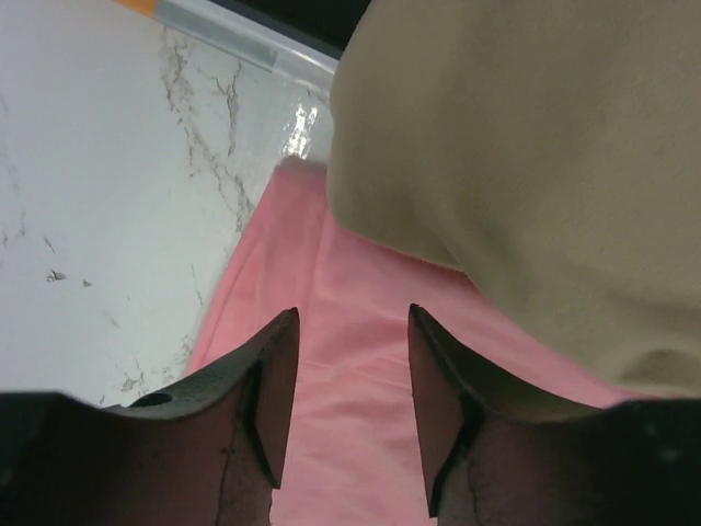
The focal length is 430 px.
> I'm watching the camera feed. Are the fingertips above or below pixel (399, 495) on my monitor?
above
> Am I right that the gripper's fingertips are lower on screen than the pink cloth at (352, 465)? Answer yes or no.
no
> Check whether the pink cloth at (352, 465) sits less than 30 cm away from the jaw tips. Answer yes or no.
yes
